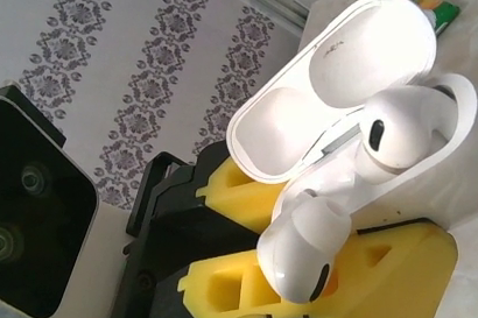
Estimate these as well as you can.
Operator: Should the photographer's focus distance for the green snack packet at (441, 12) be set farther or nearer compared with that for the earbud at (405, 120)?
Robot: Farther
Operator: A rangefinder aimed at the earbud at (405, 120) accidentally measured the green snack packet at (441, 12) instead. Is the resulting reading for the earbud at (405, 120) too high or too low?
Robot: Too high
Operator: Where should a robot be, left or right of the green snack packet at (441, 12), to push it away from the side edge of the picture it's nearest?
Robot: Right
